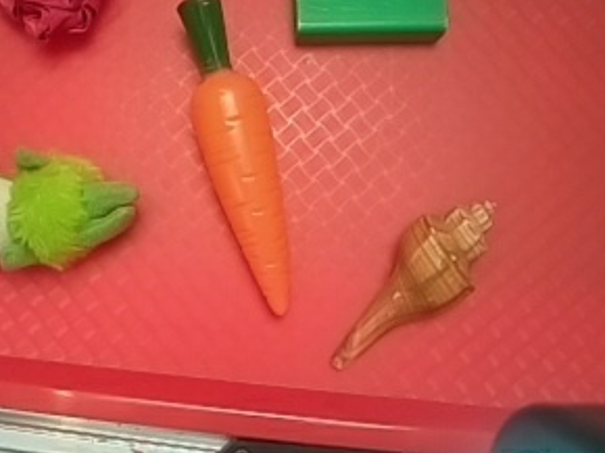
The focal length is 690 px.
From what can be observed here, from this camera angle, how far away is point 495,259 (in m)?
0.303

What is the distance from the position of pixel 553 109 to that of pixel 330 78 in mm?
98

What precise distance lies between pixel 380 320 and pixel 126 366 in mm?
107

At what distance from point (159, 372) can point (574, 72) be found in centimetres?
22.2

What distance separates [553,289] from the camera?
30.5cm

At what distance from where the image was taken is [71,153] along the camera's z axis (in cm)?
28.6

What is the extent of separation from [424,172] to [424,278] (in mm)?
48

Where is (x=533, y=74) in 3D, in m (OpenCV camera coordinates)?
(0.100, -0.066, 0.312)

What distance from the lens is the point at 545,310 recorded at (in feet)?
0.997

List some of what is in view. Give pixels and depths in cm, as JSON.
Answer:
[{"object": "carrot", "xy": [245, 161], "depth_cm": 27.4}, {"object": "seashell", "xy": [422, 280], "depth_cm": 28.2}, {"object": "flat green block", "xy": [372, 5], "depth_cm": 29.4}, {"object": "green animal", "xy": [36, 213], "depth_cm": 25.1}]

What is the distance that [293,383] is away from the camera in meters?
0.289

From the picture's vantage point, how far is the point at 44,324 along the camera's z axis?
0.279 metres

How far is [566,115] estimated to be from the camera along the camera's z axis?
1.025 ft

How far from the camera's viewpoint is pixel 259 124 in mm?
277

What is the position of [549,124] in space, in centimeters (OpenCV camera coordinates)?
(10.7, -4.4, 31.1)
